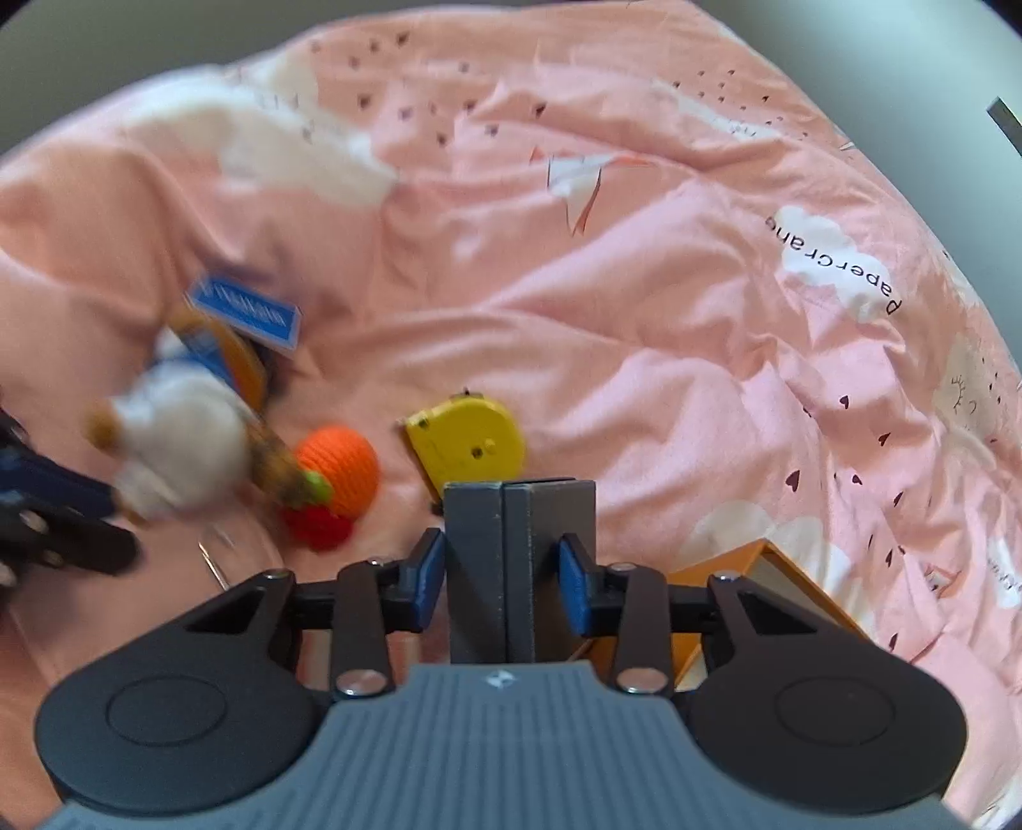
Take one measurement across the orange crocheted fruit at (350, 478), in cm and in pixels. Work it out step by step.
Real span ≈ 4.0 cm
Opposite edges: (318, 430), (369, 506)
Span in pixels = √((369 - 318)² + (506 - 430)²) = 92 px
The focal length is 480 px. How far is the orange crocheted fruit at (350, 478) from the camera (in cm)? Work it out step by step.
Depth = focal length × real span / span in pixels = 480 × 4.0 / 92 = 20.9 cm
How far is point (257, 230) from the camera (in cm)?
19.5
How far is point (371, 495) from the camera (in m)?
0.201
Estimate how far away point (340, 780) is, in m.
0.038
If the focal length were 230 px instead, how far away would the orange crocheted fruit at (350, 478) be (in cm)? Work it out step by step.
Depth = focal length × real span / span in pixels = 230 × 4.0 / 92 = 10.0 cm
